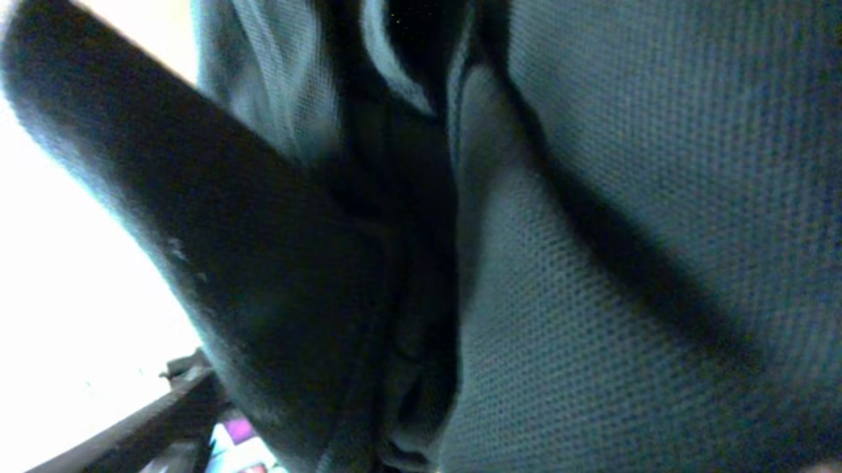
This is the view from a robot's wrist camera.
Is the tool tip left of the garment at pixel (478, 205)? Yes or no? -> Yes.
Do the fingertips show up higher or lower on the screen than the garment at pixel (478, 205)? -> Lower.
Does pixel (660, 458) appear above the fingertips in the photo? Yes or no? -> No.
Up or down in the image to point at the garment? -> up
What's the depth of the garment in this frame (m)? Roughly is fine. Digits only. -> 0.08
